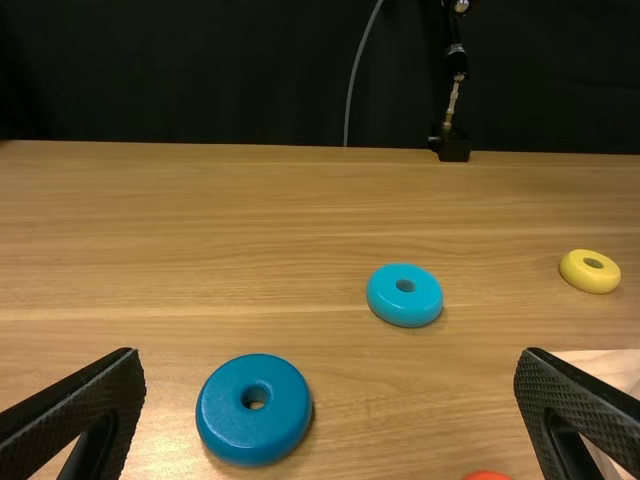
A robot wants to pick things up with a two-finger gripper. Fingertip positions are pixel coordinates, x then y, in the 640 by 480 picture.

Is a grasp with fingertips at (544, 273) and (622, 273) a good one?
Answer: Yes

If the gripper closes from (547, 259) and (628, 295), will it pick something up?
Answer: Yes

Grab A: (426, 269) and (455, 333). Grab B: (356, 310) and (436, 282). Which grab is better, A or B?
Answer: B

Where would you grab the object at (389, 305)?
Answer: [[354, 287], [454, 314]]

